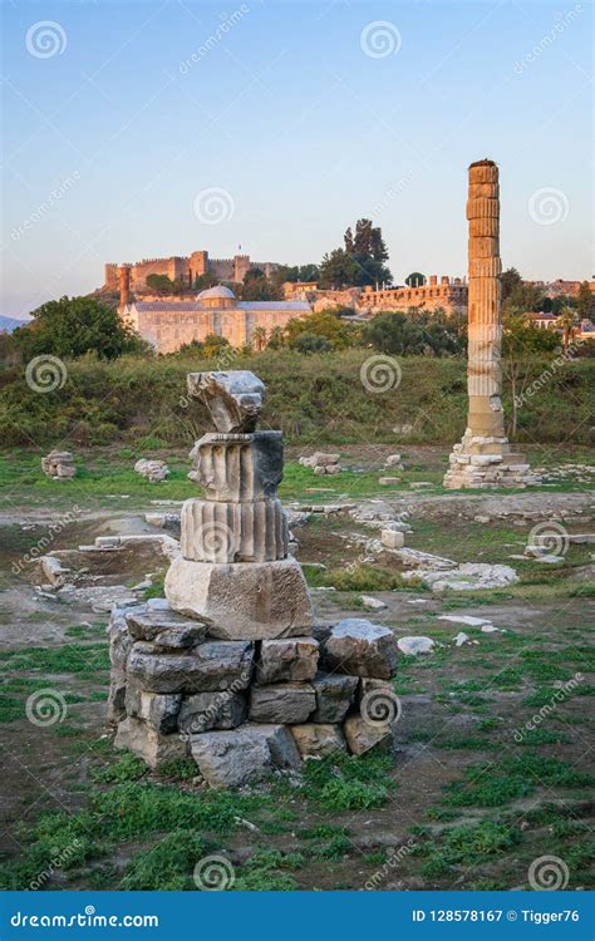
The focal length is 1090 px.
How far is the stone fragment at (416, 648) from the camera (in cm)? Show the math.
Edges: (397, 645), (435, 645)
Real span ≈ 35.7 cm
Apparent span = 435 - 397 = 38 px
Depth = focal length · real span / apparent span = 1090 · 35.7 / 38 = 1024.0 cm
